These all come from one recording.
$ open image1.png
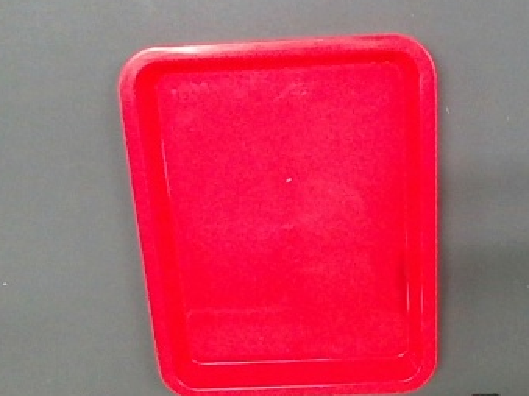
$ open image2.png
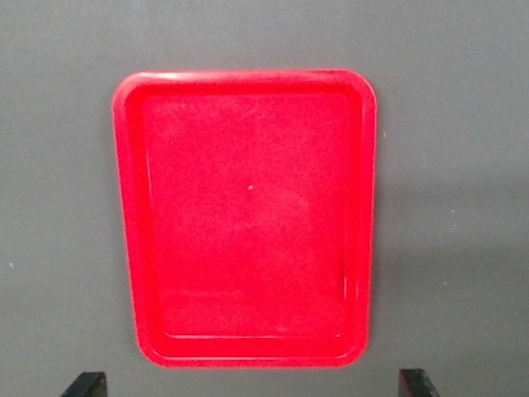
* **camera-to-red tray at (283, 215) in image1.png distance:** 55.9 centimeters
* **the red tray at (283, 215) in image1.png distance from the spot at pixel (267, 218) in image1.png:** 1.5 centimeters
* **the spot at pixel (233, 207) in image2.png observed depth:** 55.3 centimeters
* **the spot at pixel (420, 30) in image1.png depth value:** 50.4 centimeters
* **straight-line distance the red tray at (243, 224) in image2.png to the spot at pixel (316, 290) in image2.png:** 11.6 centimeters
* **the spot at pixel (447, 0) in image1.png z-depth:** 49.6 centimeters
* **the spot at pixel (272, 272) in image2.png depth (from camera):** 57.0 centimeters
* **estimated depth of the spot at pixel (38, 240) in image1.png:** 59.7 centimeters
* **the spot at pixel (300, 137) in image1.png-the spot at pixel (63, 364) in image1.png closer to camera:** the spot at pixel (300, 137) in image1.png
